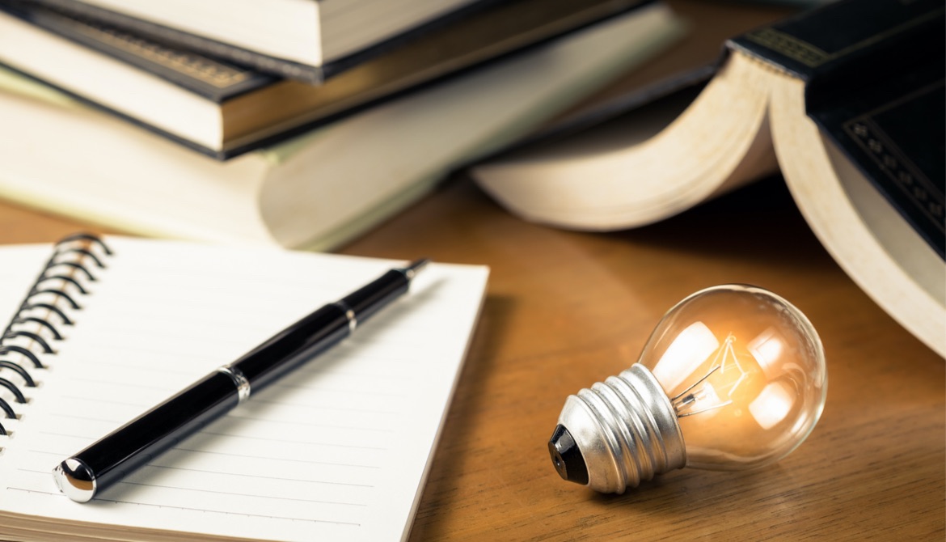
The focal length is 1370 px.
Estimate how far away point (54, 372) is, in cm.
36.9
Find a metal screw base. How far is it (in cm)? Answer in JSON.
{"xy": [624, 430], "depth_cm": 32.1}
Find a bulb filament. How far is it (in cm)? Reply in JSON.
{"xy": [706, 387], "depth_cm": 32.8}
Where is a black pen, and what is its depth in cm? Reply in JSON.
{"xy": [223, 390], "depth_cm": 35.1}
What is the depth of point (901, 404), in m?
0.376
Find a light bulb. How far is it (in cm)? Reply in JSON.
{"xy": [700, 395], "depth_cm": 32.8}
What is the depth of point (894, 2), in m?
0.411
